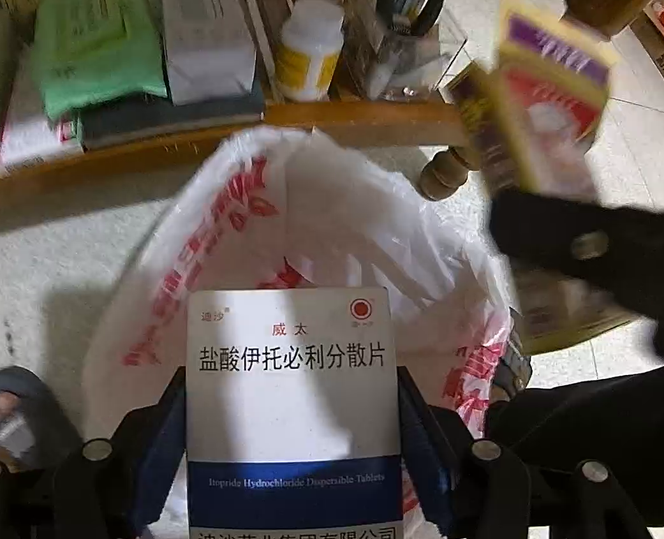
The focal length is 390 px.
> The white bottle @ [309, 48] — depth, in millimeters? Return JSON.
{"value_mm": 261}
> distance from camera to the low wooden shelf @ [143, 166], in millimeters? Return JSON.
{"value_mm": 294}
> How far off is pixel [184, 444] from whoever took this picture, in millimeters? Return JSON.
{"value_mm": 93}
> What is the distance between the camera and pixel [590, 46], in millimeters? Return JSON.
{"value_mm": 99}
> Distance of pixel [156, 129] from the lens, in millimeters? Return JSON.
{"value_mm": 266}
> What's the difference between how far pixel [44, 58] is and how far pixel [596, 291] is from the camera, in millimeters? Return JSON.
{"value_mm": 121}
